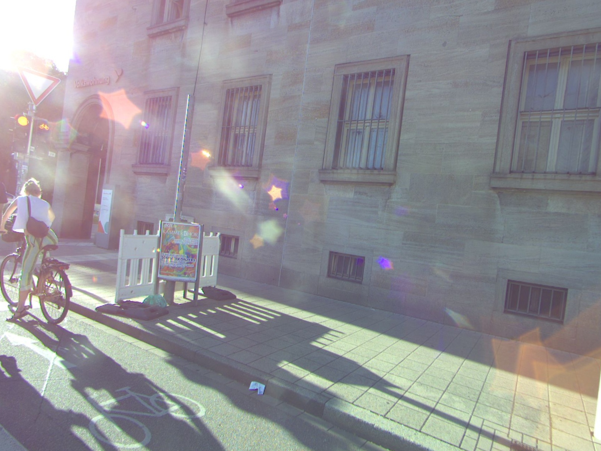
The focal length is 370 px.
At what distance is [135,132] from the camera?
1181 cm

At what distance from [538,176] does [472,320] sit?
8.04ft

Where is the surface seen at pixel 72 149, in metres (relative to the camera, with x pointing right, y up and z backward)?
(-8.32, 2.67, -13.89)

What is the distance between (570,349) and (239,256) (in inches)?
266

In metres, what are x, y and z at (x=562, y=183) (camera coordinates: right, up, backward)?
(4.00, 0.61, -5.55)

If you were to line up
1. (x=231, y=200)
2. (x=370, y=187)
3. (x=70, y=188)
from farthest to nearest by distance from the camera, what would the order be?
(x=70, y=188) > (x=231, y=200) > (x=370, y=187)

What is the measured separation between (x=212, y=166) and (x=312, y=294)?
13.9ft

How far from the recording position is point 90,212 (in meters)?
14.9

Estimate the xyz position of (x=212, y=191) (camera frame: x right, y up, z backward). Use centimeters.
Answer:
(-230, 83, -976)

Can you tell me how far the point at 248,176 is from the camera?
29.5 ft

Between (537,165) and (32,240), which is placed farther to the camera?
(537,165)

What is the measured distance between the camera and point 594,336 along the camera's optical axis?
524 centimetres

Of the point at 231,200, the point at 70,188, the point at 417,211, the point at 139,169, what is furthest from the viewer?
the point at 70,188

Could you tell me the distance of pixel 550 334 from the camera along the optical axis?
553cm

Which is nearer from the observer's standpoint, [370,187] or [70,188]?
[370,187]

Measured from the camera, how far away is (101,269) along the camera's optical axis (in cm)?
866

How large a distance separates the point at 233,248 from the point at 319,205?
2.85 meters

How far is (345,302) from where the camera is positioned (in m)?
7.34

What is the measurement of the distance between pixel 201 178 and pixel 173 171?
1.17 meters

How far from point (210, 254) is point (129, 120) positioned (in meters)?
7.35

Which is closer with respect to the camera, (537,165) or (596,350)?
(596,350)

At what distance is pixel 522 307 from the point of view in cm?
591

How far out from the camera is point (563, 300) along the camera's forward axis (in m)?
5.60
